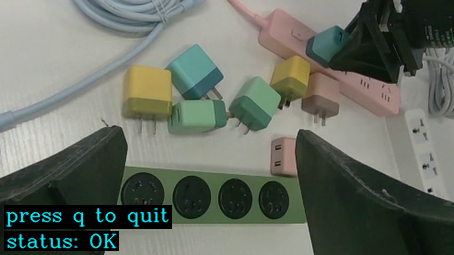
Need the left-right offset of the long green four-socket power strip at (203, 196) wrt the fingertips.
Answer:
left 1.2 centimetres
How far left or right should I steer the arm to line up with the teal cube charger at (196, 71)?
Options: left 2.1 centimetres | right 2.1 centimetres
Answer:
left 2.1 centimetres
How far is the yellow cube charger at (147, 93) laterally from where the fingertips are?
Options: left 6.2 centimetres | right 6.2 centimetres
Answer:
left 6.2 centimetres
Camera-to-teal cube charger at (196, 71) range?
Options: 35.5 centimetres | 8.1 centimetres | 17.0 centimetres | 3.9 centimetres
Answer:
35.5 centimetres
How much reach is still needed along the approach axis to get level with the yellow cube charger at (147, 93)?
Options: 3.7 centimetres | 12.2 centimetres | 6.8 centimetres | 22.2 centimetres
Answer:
12.2 centimetres
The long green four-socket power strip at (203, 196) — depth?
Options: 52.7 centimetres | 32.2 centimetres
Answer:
32.2 centimetres
